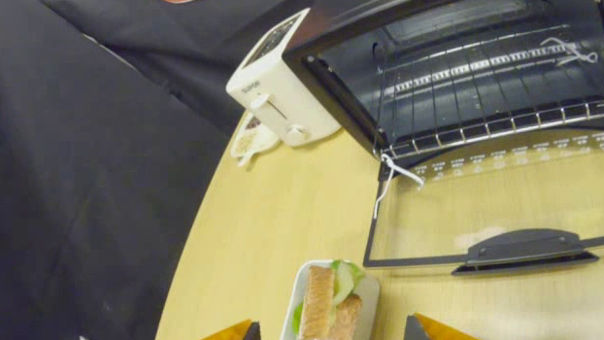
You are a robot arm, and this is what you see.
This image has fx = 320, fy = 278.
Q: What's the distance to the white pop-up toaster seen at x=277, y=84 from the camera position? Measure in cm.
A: The camera is 38.9 centimetres from the white pop-up toaster seen at x=277, y=84.
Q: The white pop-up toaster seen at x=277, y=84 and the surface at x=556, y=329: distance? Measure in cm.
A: Looks like 40.8 centimetres.
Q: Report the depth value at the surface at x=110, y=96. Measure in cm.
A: I'd estimate 76.3 centimetres.
